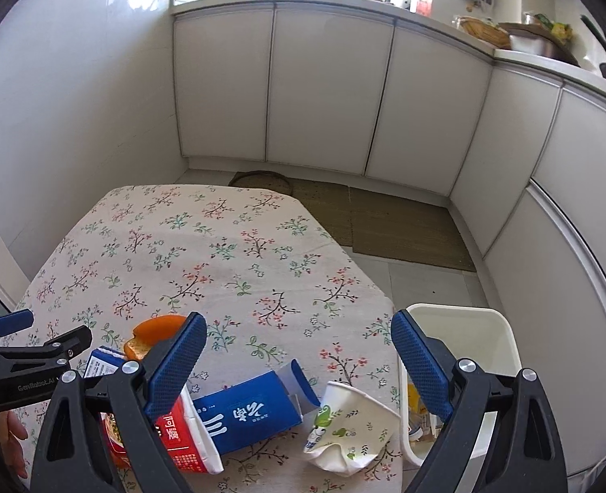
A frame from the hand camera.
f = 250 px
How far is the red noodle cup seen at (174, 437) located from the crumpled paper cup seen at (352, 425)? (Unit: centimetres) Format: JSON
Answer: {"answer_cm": 15.0}
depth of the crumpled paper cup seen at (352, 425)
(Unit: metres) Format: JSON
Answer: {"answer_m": 0.178}
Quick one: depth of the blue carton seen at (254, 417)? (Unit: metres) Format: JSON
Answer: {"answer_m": 0.172}
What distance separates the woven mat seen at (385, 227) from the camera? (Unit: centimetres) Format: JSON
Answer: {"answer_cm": 88.4}
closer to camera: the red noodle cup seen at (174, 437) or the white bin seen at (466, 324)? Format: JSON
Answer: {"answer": "red noodle cup"}
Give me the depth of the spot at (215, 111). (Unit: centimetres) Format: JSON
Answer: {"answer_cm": 84.6}
